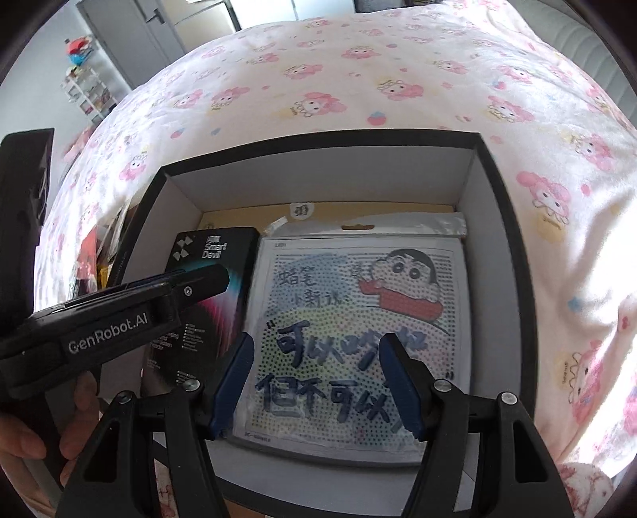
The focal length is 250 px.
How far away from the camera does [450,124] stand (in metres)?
0.262

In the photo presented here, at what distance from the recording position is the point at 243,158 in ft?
0.615

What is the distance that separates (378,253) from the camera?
0.185 metres

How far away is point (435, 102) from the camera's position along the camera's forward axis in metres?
0.286

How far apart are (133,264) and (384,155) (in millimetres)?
240

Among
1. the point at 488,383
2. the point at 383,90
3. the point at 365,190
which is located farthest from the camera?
the point at 383,90

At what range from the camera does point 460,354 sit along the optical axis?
14.2cm

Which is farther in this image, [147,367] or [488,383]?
[147,367]

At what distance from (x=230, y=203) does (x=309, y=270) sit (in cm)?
13.0

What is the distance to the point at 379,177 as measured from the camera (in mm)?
193

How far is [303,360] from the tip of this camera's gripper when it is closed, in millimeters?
48

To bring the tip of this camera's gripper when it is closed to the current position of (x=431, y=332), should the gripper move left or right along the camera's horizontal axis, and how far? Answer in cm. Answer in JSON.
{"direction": "right", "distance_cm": 7.9}

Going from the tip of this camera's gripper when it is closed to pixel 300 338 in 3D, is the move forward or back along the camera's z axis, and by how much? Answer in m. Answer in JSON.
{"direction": "forward", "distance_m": 0.046}

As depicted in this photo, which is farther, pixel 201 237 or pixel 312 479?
pixel 201 237

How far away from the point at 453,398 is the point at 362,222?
16.2cm

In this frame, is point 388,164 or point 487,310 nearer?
point 487,310

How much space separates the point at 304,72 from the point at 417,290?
476 mm

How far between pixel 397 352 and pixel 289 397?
3.92 inches

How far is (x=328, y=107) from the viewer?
1.034ft

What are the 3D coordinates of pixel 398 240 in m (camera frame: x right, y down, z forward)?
(0.066, -0.025, 0.186)

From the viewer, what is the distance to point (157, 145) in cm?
37.3

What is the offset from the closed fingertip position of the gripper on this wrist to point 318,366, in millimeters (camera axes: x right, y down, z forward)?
(1, 29, 35)

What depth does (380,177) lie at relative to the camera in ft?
0.632

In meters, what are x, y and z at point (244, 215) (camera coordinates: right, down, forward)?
(-0.077, -0.063, 0.256)

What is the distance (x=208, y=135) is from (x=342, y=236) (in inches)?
12.57

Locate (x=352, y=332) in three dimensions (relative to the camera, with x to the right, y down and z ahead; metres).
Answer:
(0.026, 0.041, 0.167)

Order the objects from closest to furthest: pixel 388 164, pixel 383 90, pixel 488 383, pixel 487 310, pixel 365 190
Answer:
pixel 488 383 < pixel 487 310 < pixel 388 164 < pixel 365 190 < pixel 383 90
